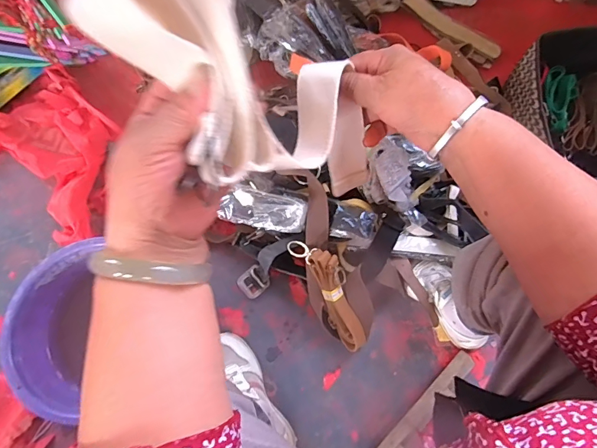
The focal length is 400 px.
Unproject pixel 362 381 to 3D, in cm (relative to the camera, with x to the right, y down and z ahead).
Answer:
(12.5, 29.3, 76.6)

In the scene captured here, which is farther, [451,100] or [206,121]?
[451,100]

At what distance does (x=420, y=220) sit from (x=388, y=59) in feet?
1.439

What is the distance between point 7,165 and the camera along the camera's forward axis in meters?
0.909

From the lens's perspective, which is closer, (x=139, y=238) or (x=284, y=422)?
(x=139, y=238)

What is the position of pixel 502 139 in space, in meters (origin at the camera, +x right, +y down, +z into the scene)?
(0.143, -0.059, 0.262)

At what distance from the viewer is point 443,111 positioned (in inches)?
10.64

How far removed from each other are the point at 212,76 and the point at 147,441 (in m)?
0.214

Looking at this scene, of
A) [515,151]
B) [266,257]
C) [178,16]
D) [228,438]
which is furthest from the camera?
[266,257]

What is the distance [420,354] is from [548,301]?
506 mm

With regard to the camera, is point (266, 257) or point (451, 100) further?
point (266, 257)

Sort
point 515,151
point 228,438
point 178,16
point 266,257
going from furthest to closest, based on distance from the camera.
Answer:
point 266,257
point 228,438
point 515,151
point 178,16

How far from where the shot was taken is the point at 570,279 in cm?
26.6

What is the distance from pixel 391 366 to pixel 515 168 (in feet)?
1.941

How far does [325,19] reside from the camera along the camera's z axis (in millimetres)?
722

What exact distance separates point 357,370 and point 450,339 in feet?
0.611

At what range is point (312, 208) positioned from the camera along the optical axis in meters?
0.679

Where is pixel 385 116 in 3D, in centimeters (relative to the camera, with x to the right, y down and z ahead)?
(6.8, -8.2, 29.6)

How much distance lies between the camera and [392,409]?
0.749 metres

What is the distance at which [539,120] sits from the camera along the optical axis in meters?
0.663

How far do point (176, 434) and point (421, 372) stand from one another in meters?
0.604

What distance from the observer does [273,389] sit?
780mm

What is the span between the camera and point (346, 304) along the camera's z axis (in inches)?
28.11
